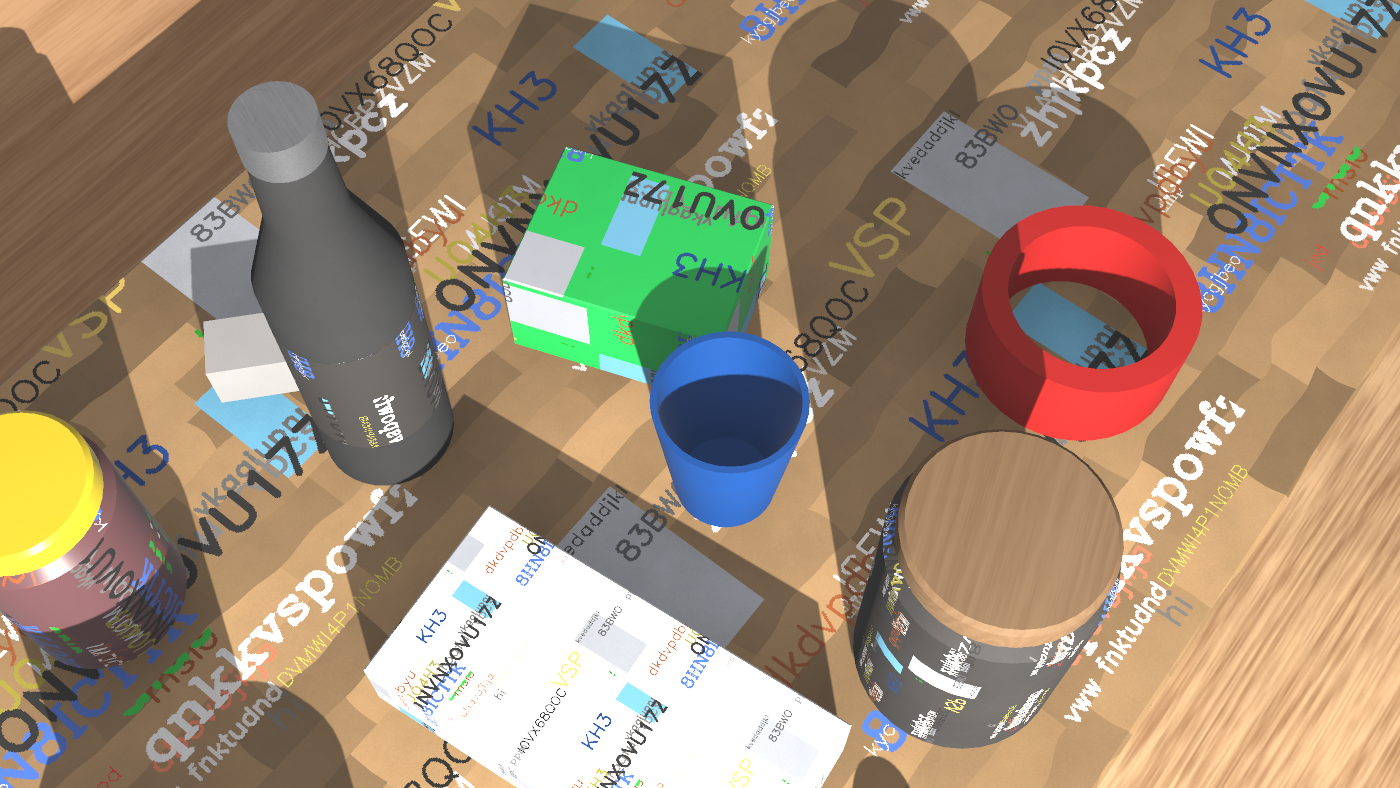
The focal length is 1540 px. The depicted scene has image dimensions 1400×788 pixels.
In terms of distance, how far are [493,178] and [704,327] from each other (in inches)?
6.79

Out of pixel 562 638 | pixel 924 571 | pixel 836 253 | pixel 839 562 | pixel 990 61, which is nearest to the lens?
pixel 924 571

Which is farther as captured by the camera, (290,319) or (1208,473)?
(1208,473)

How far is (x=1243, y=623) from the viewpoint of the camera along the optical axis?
1.39 metres

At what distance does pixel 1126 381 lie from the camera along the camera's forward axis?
68.1cm

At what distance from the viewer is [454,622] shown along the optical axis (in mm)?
635

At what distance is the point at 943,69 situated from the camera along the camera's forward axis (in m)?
0.82

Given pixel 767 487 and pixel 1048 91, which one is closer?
pixel 767 487

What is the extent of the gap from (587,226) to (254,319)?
0.16 meters

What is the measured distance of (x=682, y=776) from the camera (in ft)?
1.99

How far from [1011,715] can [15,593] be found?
38.4 cm

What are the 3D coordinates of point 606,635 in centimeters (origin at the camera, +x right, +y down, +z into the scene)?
(-3.8, 9.9, 63.3)

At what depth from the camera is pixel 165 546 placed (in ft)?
2.14

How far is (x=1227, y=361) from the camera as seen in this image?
74.1 cm

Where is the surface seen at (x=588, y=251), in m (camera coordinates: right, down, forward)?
(-0.050, -0.064, 0.697)

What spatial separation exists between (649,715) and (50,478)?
24.6cm

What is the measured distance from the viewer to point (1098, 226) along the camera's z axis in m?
0.72
